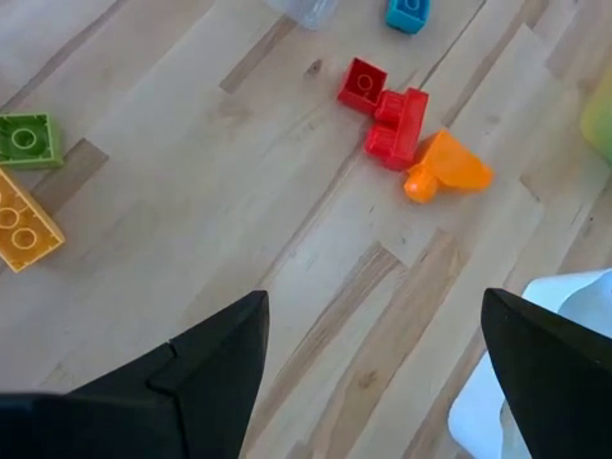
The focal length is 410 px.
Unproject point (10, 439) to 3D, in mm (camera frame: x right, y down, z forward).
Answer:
(-26, 18, 38)

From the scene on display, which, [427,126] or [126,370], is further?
[427,126]

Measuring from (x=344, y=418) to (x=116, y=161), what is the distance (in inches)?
10.45

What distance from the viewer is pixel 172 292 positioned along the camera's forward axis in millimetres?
312

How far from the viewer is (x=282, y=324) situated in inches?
12.92

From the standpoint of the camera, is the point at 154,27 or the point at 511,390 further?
the point at 154,27

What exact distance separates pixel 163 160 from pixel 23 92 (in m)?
0.101

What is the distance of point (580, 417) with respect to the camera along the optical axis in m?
0.065

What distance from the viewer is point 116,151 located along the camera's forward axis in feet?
1.024

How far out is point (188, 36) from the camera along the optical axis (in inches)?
12.99

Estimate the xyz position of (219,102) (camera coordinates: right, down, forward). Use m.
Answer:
(-0.067, -0.099, 0.331)

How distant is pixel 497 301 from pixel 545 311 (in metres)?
0.011

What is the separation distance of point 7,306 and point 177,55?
8.42 inches

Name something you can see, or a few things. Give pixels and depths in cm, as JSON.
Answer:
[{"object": "green block", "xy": [24, 138], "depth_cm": 28.7}]

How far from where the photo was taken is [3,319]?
0.289m

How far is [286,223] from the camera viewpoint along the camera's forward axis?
335mm

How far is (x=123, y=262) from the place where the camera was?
0.307m
